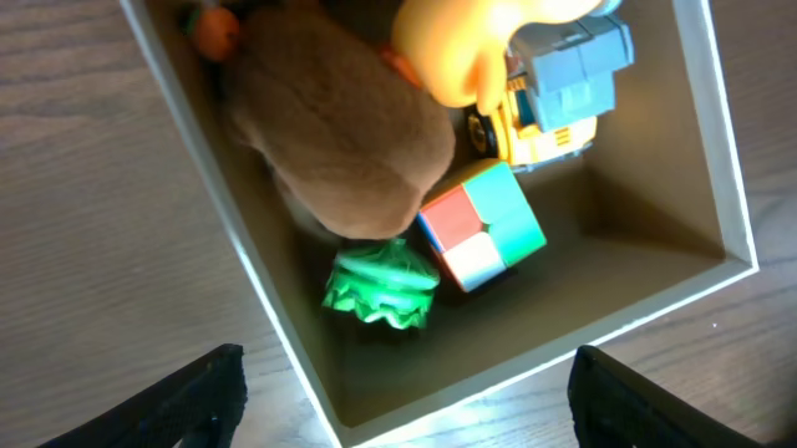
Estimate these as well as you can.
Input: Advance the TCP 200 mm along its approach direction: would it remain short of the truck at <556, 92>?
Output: no
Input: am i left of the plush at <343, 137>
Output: no
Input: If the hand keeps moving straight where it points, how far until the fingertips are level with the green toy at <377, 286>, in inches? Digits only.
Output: 3.6
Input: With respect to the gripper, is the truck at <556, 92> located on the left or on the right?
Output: right
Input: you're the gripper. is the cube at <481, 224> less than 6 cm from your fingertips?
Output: no
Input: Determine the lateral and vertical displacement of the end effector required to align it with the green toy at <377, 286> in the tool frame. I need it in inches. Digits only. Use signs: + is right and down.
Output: -0.4, 1.6
